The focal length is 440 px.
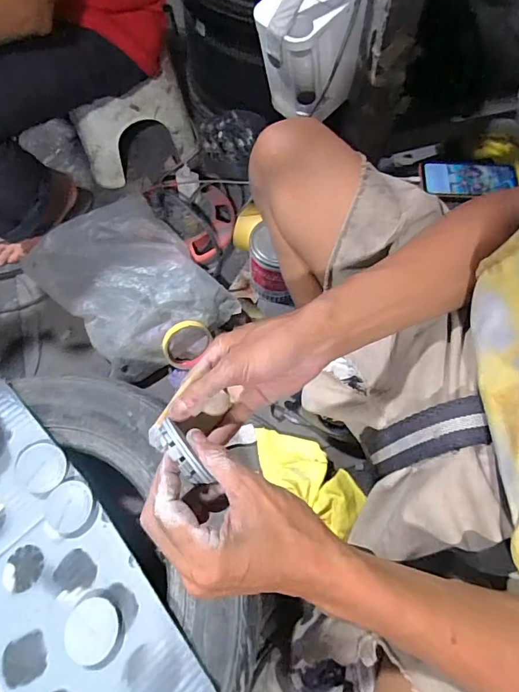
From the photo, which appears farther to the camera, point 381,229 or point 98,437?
point 98,437

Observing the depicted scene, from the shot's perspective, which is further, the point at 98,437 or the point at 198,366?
the point at 98,437

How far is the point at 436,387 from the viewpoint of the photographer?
396 mm

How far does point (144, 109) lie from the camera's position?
811mm

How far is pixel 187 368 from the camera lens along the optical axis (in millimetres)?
783

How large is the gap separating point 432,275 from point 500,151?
52.8 centimetres

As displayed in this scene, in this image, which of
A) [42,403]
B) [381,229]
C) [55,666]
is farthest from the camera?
[42,403]

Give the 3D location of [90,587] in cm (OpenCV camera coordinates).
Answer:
(-19.1, 26.7, 53.1)

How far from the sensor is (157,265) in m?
0.747

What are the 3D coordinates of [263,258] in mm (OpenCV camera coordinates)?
(9, -161, 739)

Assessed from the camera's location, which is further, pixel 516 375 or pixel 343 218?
pixel 343 218

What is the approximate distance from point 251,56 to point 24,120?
42.8 centimetres

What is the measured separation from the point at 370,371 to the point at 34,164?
2.137ft

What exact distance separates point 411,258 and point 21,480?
0.528m

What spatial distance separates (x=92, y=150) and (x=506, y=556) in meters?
0.923

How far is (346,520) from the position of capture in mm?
670

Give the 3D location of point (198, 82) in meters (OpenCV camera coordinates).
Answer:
(-0.140, -0.624, 0.963)

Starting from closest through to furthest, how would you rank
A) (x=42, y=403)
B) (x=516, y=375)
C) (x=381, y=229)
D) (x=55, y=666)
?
(x=516, y=375) → (x=381, y=229) → (x=55, y=666) → (x=42, y=403)

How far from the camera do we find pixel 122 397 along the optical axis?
60.1cm

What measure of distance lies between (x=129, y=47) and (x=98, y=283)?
0.377 meters

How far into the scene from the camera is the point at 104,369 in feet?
2.575

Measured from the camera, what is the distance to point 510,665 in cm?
28.5

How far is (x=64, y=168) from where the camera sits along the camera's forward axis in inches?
37.27
